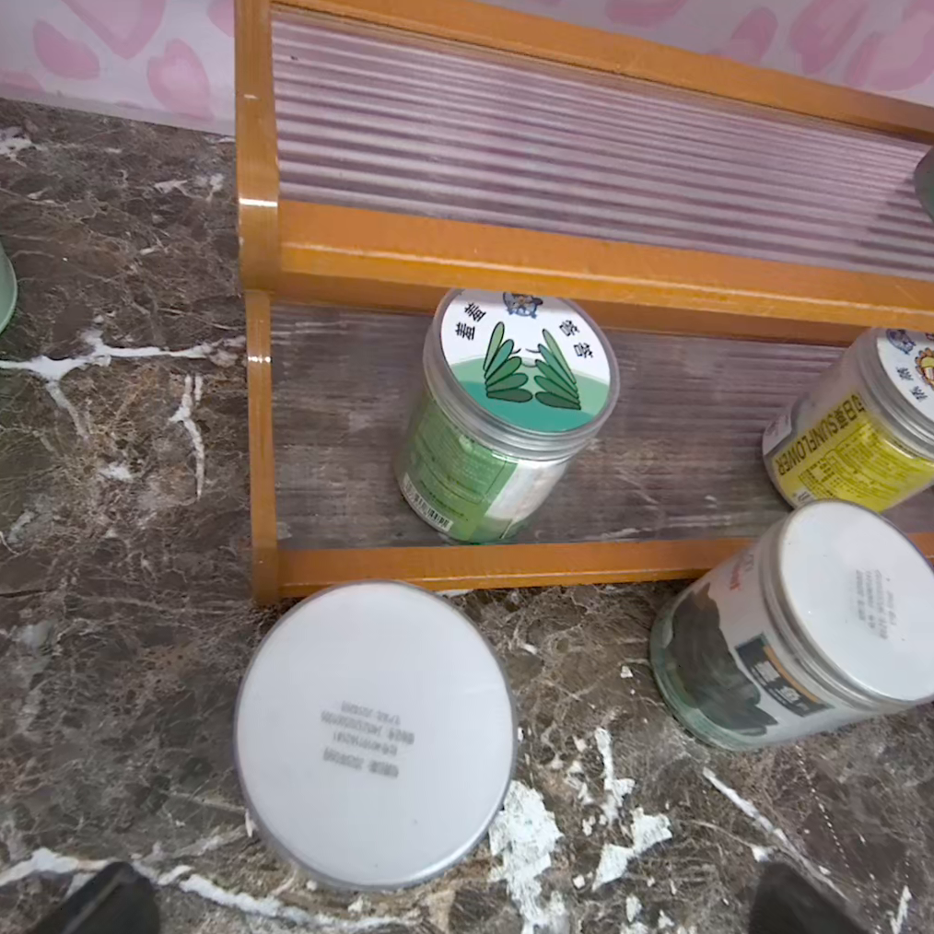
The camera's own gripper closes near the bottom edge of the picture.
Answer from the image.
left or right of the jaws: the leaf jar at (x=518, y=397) In this image, the leaf jar at (x=518, y=397) sits on the gripper's right.
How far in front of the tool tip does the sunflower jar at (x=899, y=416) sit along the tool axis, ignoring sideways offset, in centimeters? Along the gripper's pointing direction, the sunflower jar at (x=899, y=416) lies ahead of the fingertips by 24.1 cm.
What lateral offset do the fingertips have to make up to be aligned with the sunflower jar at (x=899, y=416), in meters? I need to move sideways to line up with the sunflower jar at (x=899, y=416), and the move is 0.228 m right.
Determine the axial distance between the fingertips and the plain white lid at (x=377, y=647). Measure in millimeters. Looking down the gripper's axis, the fingertips are behind the plain white lid at (x=377, y=647) by 97 mm.
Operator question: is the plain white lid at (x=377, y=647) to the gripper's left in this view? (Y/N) Y.
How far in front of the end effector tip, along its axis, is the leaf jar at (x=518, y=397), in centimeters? The leaf jar at (x=518, y=397) lies ahead of the gripper tips, along the gripper axis, by 18.1 cm.
